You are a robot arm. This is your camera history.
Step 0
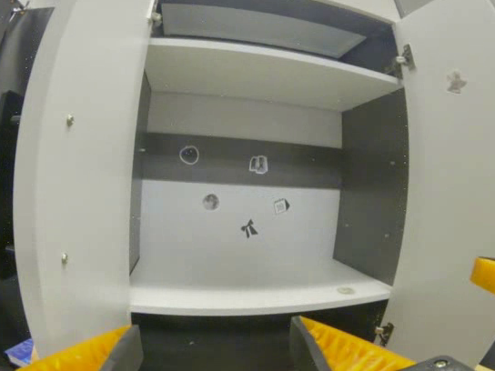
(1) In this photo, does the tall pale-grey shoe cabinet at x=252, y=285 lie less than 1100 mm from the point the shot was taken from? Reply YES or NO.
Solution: YES
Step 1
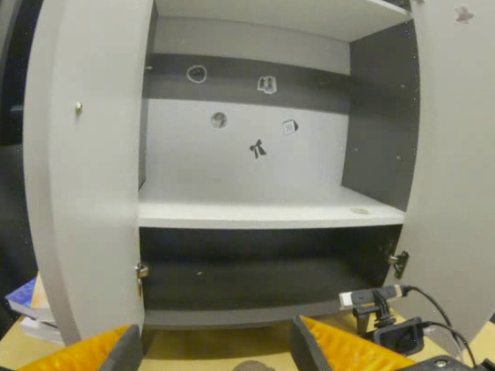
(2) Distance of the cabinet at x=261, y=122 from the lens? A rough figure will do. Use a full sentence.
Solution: From the viewpoint of this photo, the cabinet at x=261, y=122 is 633 mm away.
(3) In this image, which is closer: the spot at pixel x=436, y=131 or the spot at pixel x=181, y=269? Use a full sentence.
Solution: In the comparison between the spot at pixel x=436, y=131 and the spot at pixel x=181, y=269, the closer to the camera is the spot at pixel x=436, y=131.
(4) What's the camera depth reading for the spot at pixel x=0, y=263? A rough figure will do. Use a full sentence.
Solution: Measured from the camera, the spot at pixel x=0, y=263 is 714 mm away.
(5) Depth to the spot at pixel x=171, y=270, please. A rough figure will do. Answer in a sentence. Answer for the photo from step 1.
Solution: The distance from the camera to the spot at pixel x=171, y=270 comes out to 565 mm.
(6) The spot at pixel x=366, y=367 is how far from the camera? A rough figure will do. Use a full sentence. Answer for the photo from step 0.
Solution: Along the camera's viewing axis, the spot at pixel x=366, y=367 is 89 mm out.
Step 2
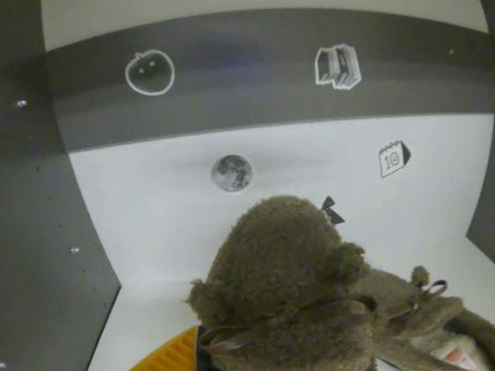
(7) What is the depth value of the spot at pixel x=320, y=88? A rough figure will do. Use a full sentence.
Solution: Along the camera's viewing axis, the spot at pixel x=320, y=88 is 237 mm out.
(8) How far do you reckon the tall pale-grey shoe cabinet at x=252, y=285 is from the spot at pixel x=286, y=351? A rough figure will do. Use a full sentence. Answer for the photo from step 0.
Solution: Taking depth into account, the tall pale-grey shoe cabinet at x=252, y=285 and the spot at pixel x=286, y=351 are 214 mm apart.
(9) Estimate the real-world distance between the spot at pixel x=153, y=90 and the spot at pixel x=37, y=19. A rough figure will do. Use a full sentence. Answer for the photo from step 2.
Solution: The 3D distance between the spot at pixel x=153, y=90 and the spot at pixel x=37, y=19 comes to 149 mm.
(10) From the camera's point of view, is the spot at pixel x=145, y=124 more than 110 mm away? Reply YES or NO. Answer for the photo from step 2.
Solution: YES
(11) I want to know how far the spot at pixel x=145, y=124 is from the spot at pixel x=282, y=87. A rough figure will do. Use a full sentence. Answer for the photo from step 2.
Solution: Measured point to point, the spot at pixel x=145, y=124 and the spot at pixel x=282, y=87 are 127 mm apart.
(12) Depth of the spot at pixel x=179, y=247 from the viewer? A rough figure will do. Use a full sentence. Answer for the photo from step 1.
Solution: The depth at the spot at pixel x=179, y=247 is 641 mm.
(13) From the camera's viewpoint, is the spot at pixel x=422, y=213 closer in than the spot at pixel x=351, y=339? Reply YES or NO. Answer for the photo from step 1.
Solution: NO
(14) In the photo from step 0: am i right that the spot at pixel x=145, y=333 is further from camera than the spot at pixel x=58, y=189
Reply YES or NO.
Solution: YES
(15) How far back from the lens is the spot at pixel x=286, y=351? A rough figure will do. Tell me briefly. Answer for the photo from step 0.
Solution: The spot at pixel x=286, y=351 sits 518 mm from the camera.
